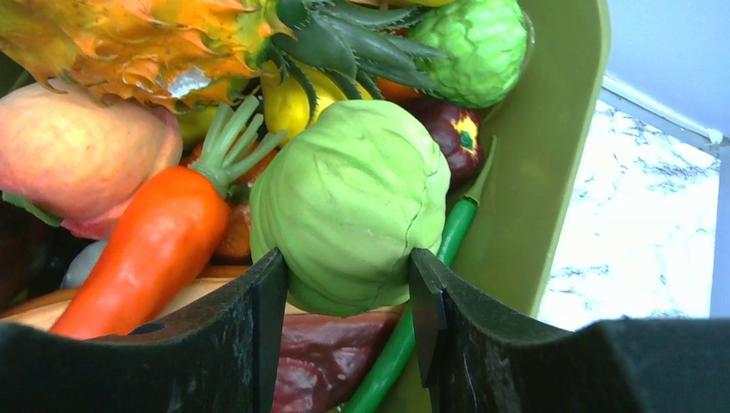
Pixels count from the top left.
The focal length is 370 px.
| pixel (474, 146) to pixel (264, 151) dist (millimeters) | 120 |
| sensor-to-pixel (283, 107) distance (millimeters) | 207 |
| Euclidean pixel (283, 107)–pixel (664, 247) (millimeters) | 467 |
